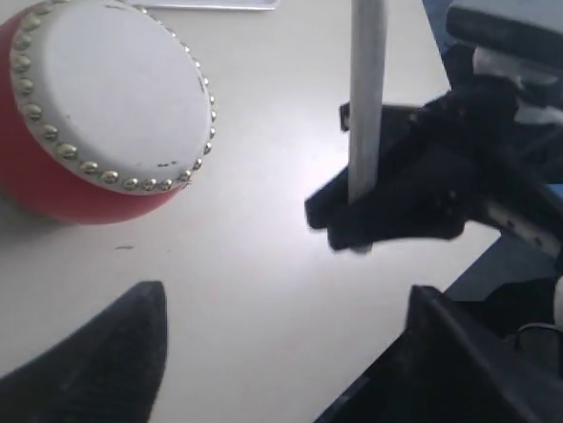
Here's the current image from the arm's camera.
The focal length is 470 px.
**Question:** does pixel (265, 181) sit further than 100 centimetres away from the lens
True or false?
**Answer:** False.

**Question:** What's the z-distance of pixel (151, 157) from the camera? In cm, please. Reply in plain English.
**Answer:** Roughly 26.7 centimetres.

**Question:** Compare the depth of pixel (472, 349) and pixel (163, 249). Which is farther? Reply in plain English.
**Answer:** Pixel (163, 249) is the more distant one.

